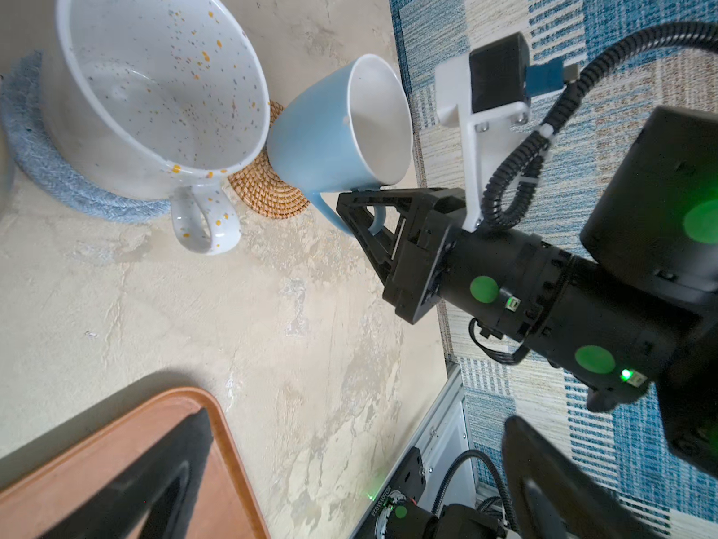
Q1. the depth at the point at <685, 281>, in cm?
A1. 12.1 cm.

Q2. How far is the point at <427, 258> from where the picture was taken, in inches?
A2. The point at <427, 258> sits about 6.4 in away.

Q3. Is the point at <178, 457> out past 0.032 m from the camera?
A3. yes

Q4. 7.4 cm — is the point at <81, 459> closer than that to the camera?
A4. no

